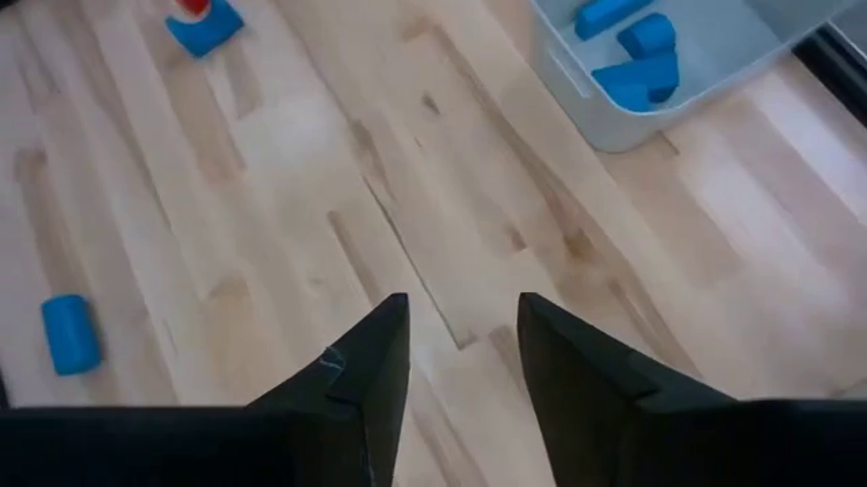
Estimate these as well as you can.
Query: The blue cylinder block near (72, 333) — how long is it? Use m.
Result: That's around 0.068 m.
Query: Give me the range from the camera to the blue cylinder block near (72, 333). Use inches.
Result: About 14.1 in.
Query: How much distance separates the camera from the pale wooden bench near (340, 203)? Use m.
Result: Close to 0.380 m.
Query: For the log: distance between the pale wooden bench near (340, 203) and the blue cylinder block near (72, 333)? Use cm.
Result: About 24.3 cm apart.
